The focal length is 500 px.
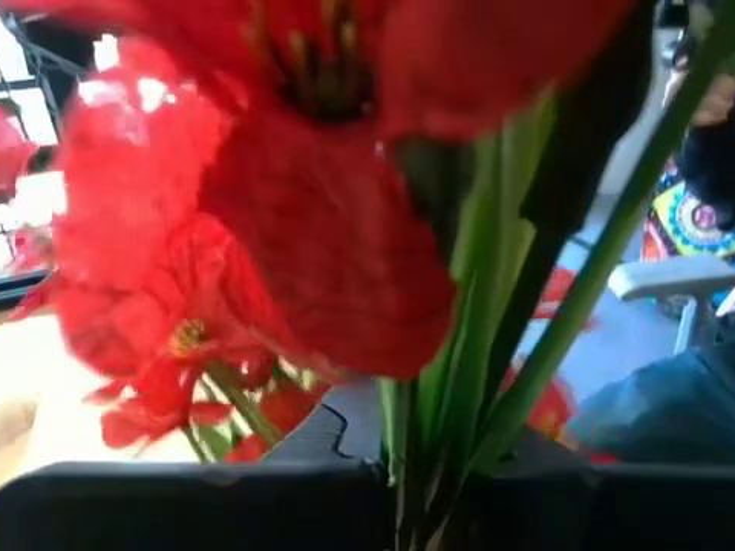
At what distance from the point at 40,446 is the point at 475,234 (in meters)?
0.56

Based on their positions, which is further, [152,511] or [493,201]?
[493,201]

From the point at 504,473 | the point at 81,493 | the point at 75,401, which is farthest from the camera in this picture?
the point at 75,401

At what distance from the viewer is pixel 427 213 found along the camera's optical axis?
2.66 inches

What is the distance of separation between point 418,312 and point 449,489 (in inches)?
0.94

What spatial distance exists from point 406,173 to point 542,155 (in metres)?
0.02

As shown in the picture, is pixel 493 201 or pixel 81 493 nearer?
pixel 81 493

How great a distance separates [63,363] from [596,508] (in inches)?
27.01

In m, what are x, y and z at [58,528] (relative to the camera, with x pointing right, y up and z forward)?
(-0.022, -0.018, 0.034)

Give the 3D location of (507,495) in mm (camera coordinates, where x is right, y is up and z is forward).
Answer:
(14, -22, 50)

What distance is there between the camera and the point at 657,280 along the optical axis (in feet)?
2.50

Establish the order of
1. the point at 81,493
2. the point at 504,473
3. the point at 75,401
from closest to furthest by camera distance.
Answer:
1. the point at 81,493
2. the point at 504,473
3. the point at 75,401

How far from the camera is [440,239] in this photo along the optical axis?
2.69 inches

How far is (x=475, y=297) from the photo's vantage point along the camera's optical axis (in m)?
0.07

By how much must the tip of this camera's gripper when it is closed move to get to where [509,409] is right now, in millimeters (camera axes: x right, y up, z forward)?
(14, 0, -37)

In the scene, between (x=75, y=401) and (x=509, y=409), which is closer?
(x=509, y=409)

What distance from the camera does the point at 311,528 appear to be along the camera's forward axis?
0.114ft

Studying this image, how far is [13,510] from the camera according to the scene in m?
0.03

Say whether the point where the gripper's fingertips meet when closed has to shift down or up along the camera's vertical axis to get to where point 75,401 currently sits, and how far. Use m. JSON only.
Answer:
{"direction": "down", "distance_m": 0.120}

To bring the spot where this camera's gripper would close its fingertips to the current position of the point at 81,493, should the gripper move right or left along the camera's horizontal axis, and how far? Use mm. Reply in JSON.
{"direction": "left", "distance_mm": 26}

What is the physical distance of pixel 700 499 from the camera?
0.04m

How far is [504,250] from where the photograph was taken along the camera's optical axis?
0.227ft

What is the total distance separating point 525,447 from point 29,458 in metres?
0.56

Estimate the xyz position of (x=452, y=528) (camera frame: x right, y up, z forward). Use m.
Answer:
(0.011, -0.034, 0.066)

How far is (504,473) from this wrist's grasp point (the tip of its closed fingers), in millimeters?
55

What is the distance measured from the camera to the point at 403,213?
0.07 m

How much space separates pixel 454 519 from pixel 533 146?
0.05 meters
